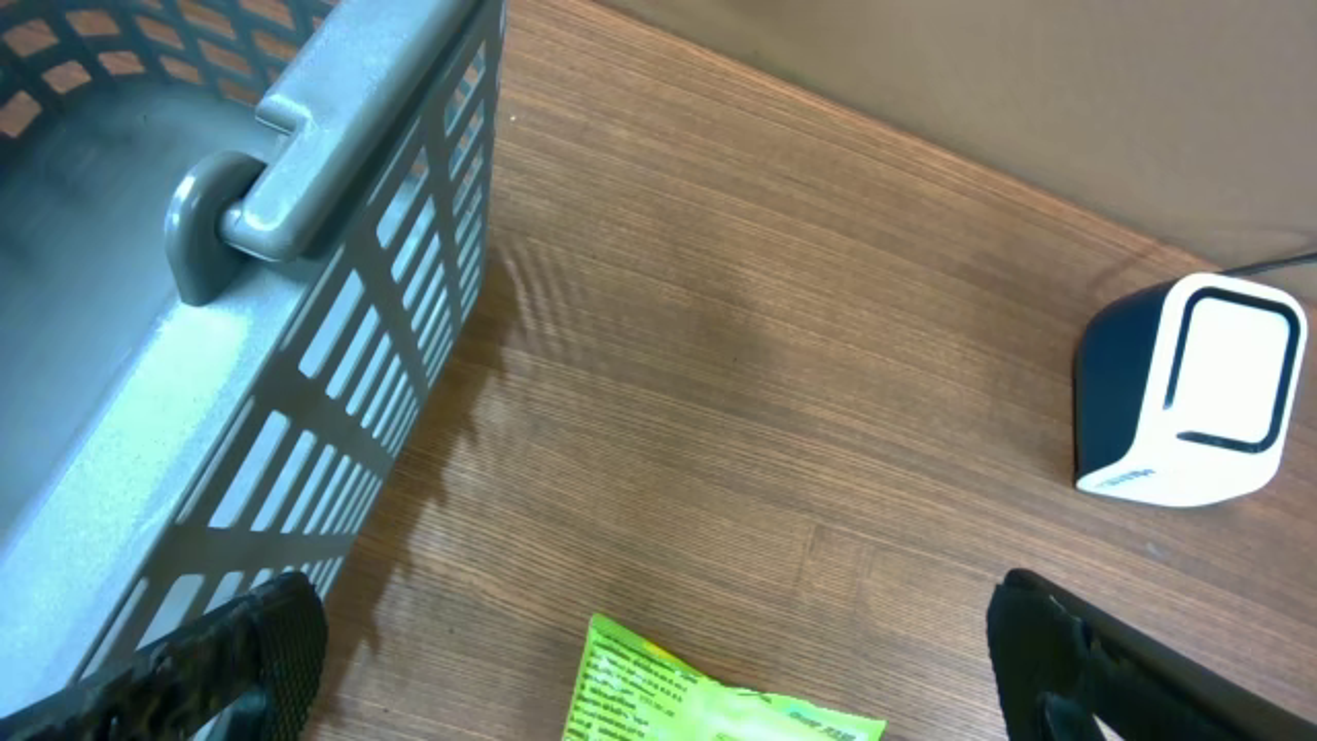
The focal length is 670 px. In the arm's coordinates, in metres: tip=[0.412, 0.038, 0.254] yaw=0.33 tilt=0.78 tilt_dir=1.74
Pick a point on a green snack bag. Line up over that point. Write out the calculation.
Green snack bag: pixel (643, 698)
Going straight down, the gripper lands at: (577, 593)
Gap right in the image ≈ 0.031 m
Gap up in the image ≈ -0.046 m
Image right, in the arm's axes = (cos(yaw), sin(yaw)) = (cos(0.33), sin(0.33)) = (0.946, 0.324)
Image up, in the arm's axes = (-sin(yaw), cos(yaw)) = (-0.324, 0.946)
Move = gap right · image right + gap up · image up = 0.031 · (0.946, 0.324) + (-0.046) · (-0.324, 0.946) = (0.044, -0.033) m
Target = tip + move = (0.412, 0.038) + (0.044, -0.033) = (0.456, 0.005) m
Length of the move = √(0.044² + (-0.033)²) = 0.055 m
Lined up already (within 0.02 m)? 0.055 ≥ 0.02, so no
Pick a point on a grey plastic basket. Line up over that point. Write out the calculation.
Grey plastic basket: pixel (243, 250)
Going straight down, the gripper lands at: (577, 593)
Gap right in the image ≈ -0.074 m
Gap up in the image ≈ 0.060 m
Image right, in the arm's axes = (cos(yaw), sin(yaw)) = (cos(0.33), sin(0.33)) = (0.946, 0.324)
Image up, in the arm's axes = (-sin(yaw), cos(yaw)) = (-0.324, 0.946)
Move = gap right · image right + gap up · image up = -0.074 · (0.946, 0.324) + 0.060 · (-0.324, 0.946) = (-0.089, 0.033) m
Target = tip + move = (0.412, 0.038) + (-0.089, 0.033) = (0.323, 0.071) m
Length of the move = √((-0.089)² + 0.033²) = 0.095 m
Lined up already (within 0.02 m)? 0.095 ≥ 0.02, so no
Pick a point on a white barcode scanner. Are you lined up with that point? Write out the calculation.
White barcode scanner: pixel (1190, 348)
Going straight down, the gripper lands at: (577, 593)
Gap right in the image ≈ 0.320 m
Gap up in the image ≈ 0.128 m
Image right, in the arm's axes = (cos(yaw), sin(yaw)) = (cos(0.33), sin(0.33)) = (0.946, 0.324)
Image up, in the arm's axes = (-sin(yaw), cos(yaw)) = (-0.324, 0.946)
Move = gap right · image right + gap up · image up = 0.320 · (0.946, 0.324) + 0.128 · (-0.324, 0.946) = (0.261, 0.225) m
Target = tip + move = (0.412, 0.038) + (0.261, 0.225) = (0.673, 0.263) m
Length of the move = √(0.261² + 0.225²) = 0.345 m
Lined up (within 0.02 m)? 0.345 ≥ 0.02, so no
